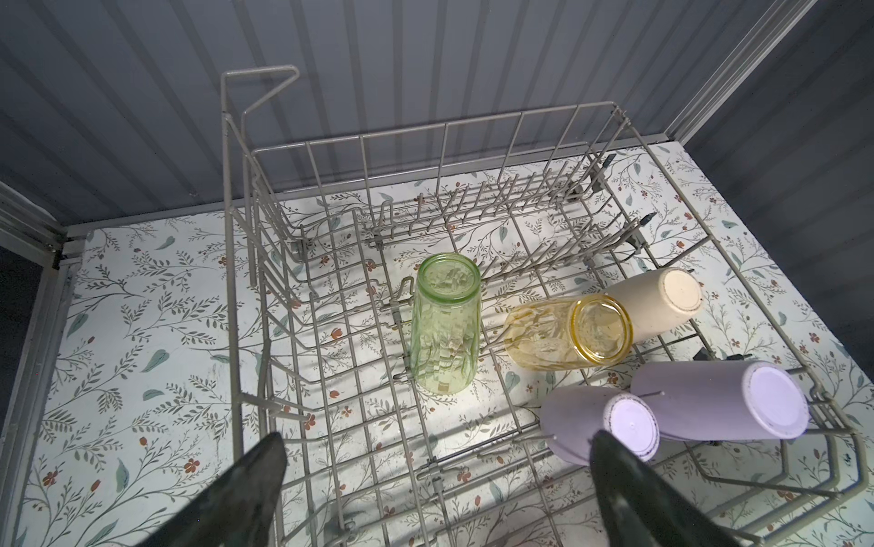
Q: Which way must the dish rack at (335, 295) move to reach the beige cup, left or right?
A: right
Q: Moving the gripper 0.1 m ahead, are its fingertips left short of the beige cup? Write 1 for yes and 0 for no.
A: 1
